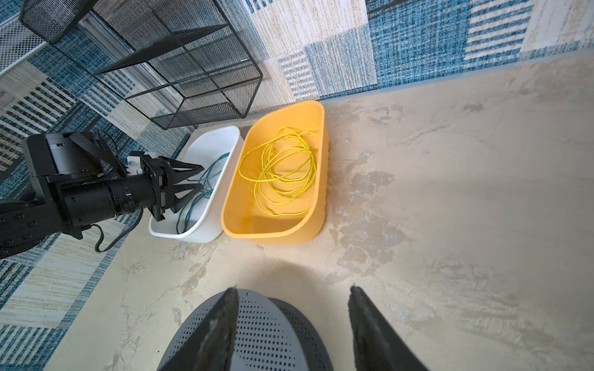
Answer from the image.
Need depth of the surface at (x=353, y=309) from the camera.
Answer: It's about 3.5 inches away.
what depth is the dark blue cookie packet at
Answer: I can't tell, because I don't see any dark blue cookie packet.
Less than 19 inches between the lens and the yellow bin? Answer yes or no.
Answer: yes
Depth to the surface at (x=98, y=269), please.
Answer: Maybe 22.3 inches.
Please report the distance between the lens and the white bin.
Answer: I'd say 20.2 inches.
